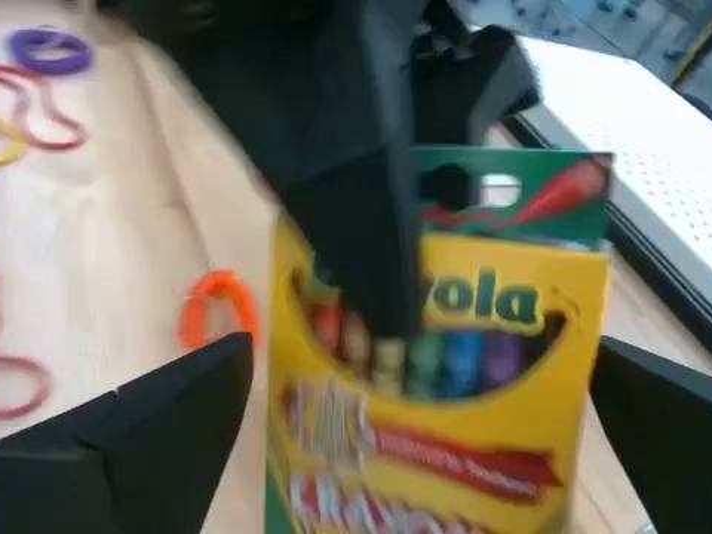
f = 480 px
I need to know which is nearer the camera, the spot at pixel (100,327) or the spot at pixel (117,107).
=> I'd say the spot at pixel (100,327).
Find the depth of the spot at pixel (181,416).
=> 7.8 cm from the camera.
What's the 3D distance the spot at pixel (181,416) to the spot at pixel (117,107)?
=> Roughly 34.6 cm in a straight line.
